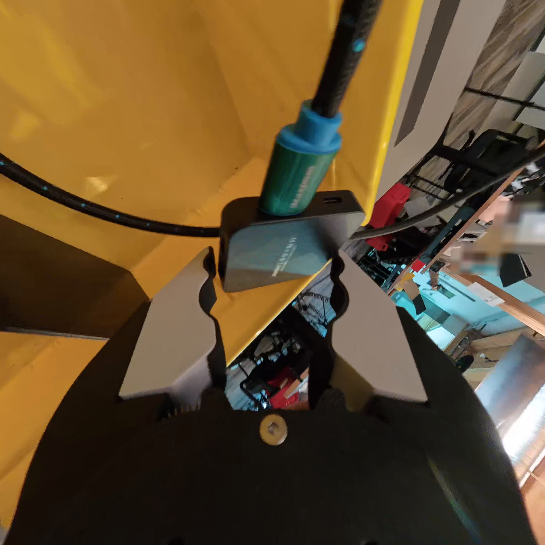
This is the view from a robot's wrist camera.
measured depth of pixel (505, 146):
80.2 inches
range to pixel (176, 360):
2.7 inches
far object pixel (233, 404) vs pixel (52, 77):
pixel (233, 404)
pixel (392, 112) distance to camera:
3.4 inches
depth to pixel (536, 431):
96.8 inches
